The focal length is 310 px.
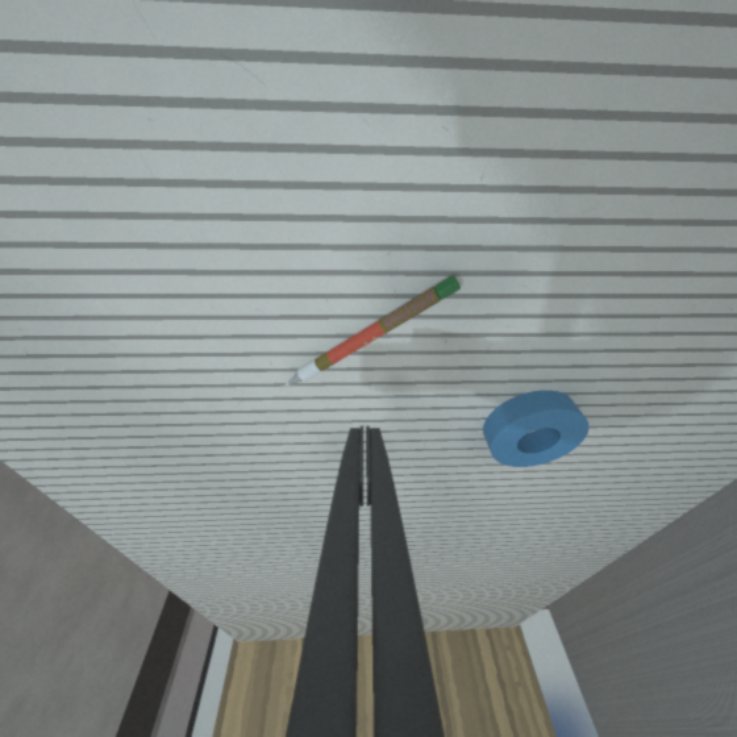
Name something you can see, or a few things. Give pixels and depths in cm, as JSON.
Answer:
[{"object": "pen", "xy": [378, 329], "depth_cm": 17.8}]

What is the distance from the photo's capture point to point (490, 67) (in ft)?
0.38

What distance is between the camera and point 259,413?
0.23 metres

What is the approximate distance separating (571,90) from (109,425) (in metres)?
0.33

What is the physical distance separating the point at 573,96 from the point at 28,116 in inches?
8.22

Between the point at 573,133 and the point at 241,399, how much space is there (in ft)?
0.76

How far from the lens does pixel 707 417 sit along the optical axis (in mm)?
261

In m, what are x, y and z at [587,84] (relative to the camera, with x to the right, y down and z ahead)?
(0.084, -0.109, 0.120)

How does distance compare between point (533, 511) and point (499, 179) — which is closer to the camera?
point (499, 179)

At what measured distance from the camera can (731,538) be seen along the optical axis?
0.43 m

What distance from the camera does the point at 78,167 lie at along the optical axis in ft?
0.42

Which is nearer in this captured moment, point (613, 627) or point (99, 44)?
point (99, 44)

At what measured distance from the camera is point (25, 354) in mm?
188

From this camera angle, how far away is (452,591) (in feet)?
1.84

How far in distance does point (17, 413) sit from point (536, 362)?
0.36 m

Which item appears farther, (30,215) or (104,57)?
(30,215)

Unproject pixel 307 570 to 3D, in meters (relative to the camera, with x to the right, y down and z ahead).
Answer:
(-0.089, 0.294, 0.455)

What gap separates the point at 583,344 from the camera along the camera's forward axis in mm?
203
